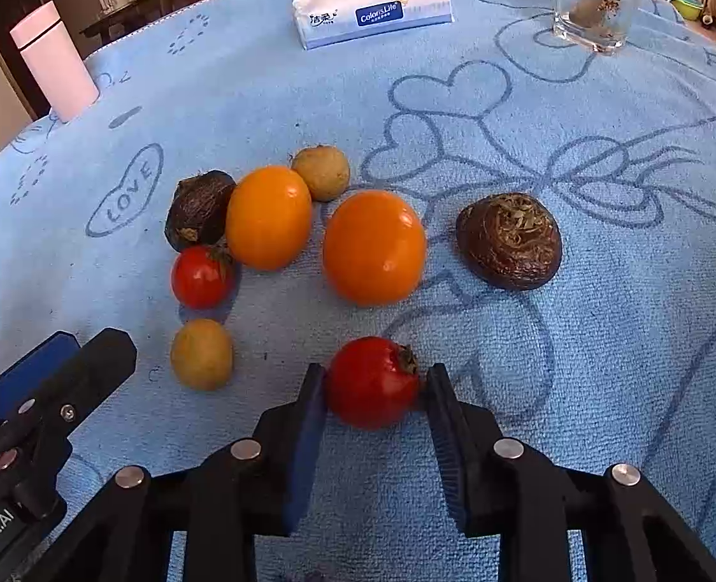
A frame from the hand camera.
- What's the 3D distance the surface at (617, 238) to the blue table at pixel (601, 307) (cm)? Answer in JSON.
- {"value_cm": 3.6}
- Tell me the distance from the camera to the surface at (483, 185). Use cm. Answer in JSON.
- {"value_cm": 16.2}
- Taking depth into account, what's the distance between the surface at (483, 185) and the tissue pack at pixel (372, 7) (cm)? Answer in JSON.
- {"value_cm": 19.4}
